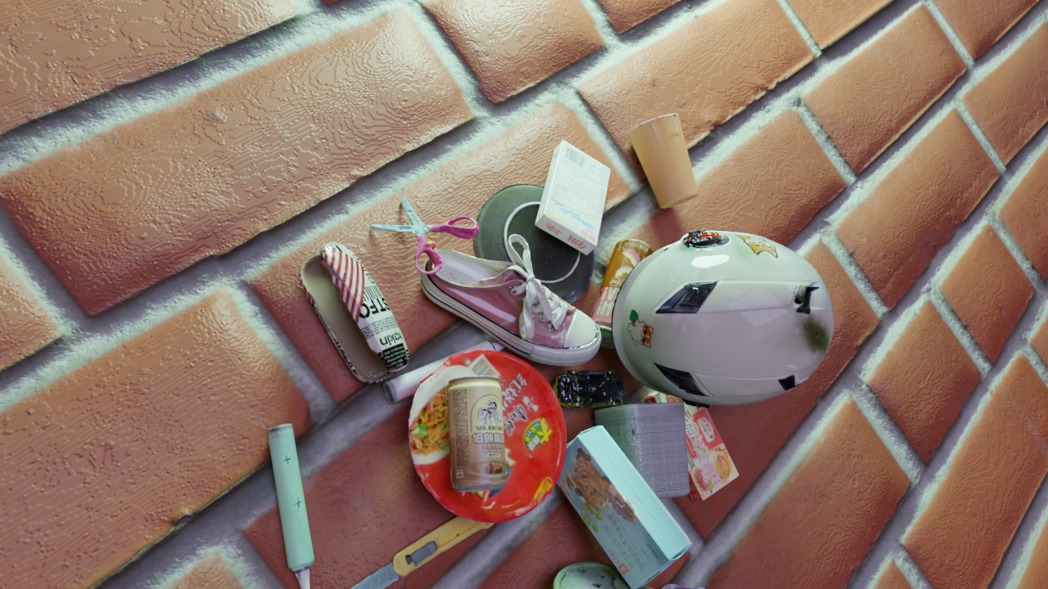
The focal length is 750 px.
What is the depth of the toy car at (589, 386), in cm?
96.0
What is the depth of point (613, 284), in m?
0.979
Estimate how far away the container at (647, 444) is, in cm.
93.8
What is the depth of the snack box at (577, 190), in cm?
101.7
